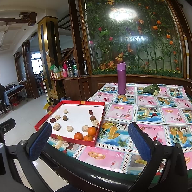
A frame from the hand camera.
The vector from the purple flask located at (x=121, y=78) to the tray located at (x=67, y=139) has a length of 50.5 cm.
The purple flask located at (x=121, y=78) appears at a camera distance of 60.1 cm.
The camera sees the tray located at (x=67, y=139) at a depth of 26.8 cm.
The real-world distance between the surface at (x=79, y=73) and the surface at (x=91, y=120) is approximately 155.1 cm.
